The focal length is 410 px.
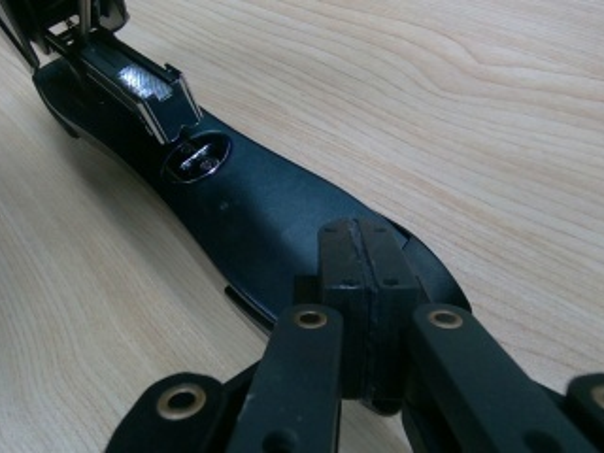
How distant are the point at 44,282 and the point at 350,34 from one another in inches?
7.21

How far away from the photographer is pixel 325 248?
0.267 feet

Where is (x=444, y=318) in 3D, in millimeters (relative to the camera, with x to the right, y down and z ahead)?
(23, 15, 64)

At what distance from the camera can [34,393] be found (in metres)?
0.131

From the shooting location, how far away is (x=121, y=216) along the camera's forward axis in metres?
0.169

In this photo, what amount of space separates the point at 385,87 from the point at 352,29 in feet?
0.183

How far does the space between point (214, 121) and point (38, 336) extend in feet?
0.326

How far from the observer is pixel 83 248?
163mm

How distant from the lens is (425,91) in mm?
179

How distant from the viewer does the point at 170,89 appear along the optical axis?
0.448 feet

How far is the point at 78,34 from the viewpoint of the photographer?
0.171 meters

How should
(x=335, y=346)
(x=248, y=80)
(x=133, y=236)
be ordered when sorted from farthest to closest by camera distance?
(x=248, y=80) > (x=133, y=236) > (x=335, y=346)

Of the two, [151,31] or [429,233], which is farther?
[151,31]

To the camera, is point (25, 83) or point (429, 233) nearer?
point (429, 233)

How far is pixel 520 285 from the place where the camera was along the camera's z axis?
12.1 cm

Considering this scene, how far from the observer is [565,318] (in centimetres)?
11.2

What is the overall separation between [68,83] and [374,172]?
0.486ft

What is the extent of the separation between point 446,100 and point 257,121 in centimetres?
8.4

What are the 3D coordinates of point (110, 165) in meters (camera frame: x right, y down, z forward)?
(-0.087, -0.028, 0.190)

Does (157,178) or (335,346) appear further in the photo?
(157,178)

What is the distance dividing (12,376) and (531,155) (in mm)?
194

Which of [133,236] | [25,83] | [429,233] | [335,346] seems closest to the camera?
[335,346]

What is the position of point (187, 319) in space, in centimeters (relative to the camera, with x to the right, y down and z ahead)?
(-3.7, 3.1, 13.6)
